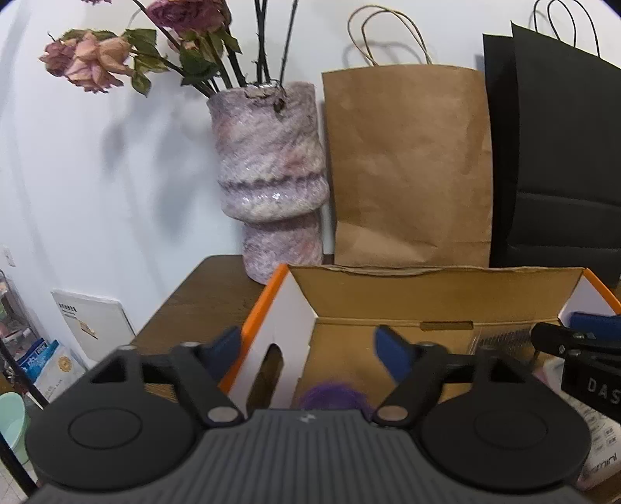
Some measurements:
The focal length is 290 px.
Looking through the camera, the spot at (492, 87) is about 26.0 cm away.
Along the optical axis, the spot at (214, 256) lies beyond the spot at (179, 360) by 38.5 cm.
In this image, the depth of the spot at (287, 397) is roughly 20.3 cm.
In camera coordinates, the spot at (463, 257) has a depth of 32.9 cm.
